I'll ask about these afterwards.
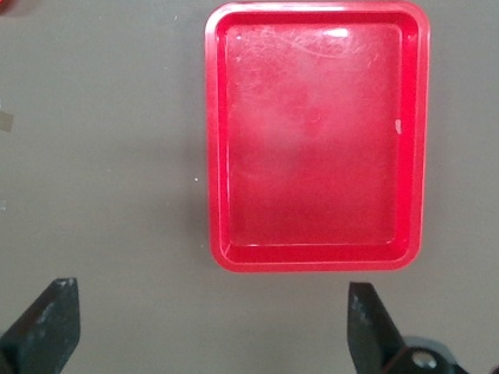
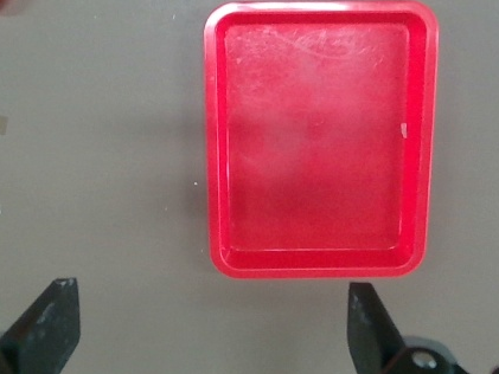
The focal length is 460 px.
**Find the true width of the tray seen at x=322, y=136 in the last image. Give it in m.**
0.266

